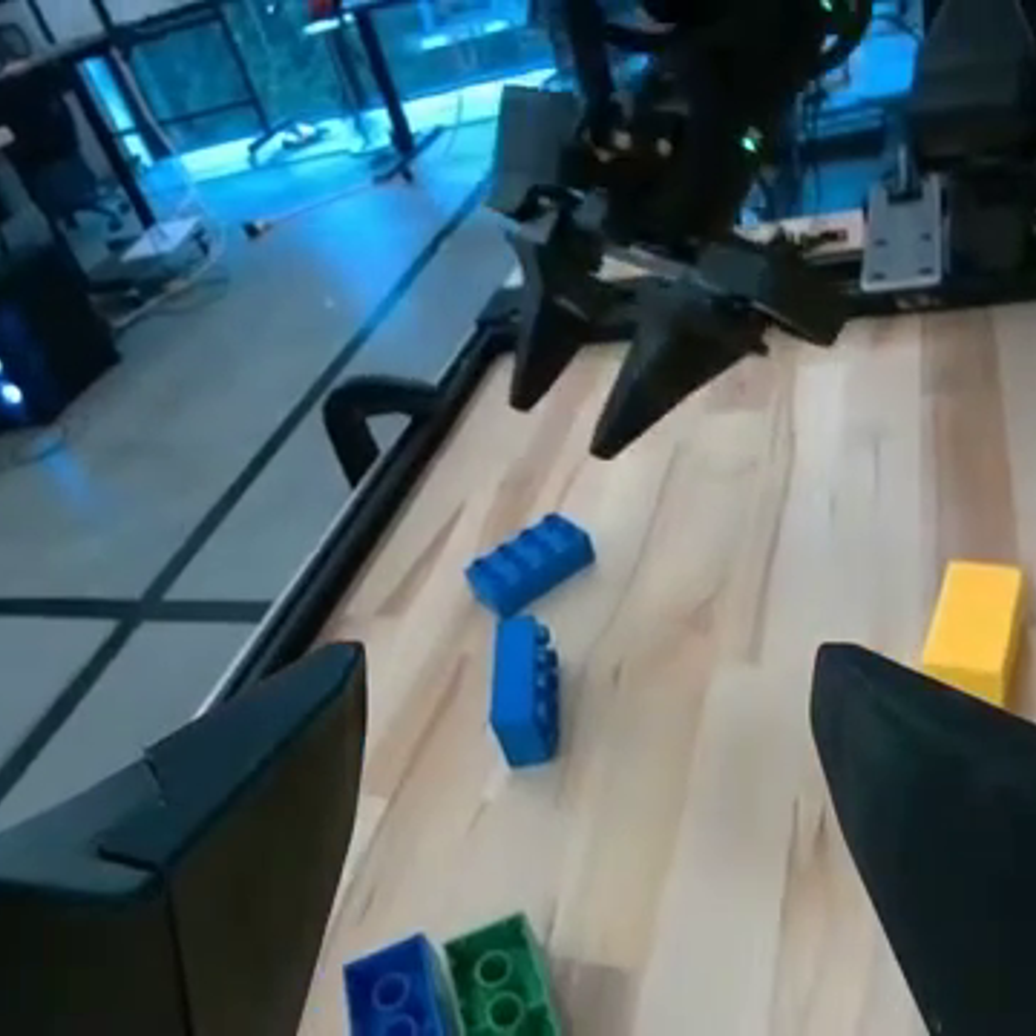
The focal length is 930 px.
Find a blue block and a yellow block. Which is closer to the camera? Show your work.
Blue block: pixel (545, 556), depth ≈ 50.6 cm
Yellow block: pixel (974, 637), depth ≈ 36.6 cm
Compare the depths: 36.6 < 50.6
Answer: yellow block
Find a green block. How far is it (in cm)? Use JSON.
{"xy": [493, 953], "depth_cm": 32.8}
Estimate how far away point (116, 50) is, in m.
4.821
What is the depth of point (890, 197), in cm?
71.7
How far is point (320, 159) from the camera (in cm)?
546.6
